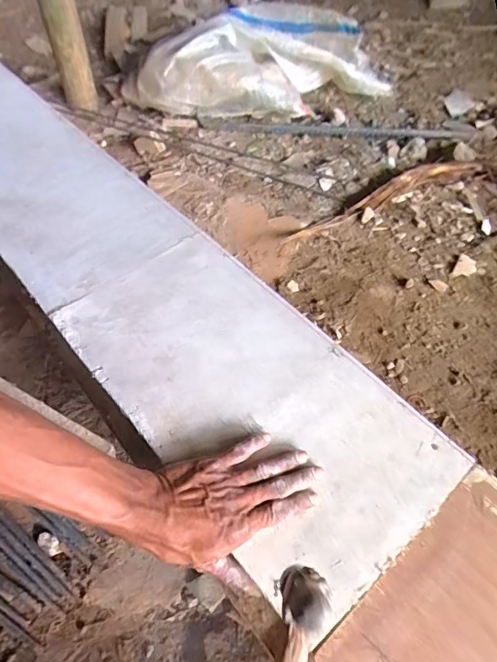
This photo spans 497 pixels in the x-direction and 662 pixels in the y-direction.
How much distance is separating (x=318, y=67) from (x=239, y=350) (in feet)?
3.460

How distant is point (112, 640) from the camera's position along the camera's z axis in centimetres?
47.9

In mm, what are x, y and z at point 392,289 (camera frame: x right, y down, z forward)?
(265, -75, 786)

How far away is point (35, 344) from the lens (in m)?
0.679

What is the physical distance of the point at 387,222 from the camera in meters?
0.896

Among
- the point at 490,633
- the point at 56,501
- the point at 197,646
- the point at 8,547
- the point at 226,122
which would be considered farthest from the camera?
the point at 226,122

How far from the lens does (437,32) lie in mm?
1386

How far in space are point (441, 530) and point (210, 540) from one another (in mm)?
219

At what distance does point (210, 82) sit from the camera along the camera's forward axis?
3.534 ft

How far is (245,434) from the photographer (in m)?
0.468

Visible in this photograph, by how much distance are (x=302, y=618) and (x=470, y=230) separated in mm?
849

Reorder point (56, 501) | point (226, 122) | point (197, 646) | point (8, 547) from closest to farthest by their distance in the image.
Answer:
point (56, 501) → point (197, 646) → point (8, 547) → point (226, 122)

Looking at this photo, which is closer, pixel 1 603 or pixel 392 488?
pixel 392 488

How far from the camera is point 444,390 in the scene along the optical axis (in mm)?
670

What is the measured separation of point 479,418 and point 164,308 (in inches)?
19.17

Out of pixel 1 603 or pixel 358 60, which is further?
pixel 358 60

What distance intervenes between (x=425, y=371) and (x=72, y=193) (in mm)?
631

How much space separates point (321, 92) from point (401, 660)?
4.220 ft

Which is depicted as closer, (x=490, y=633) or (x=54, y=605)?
(x=490, y=633)

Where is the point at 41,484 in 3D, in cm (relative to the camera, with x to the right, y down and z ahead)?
(-14.7, 10.9, 31.0)

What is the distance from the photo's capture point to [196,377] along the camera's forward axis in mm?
507

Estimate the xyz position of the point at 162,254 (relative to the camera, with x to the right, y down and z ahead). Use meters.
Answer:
(-0.123, -0.111, 0.628)

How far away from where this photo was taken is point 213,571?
0.400m
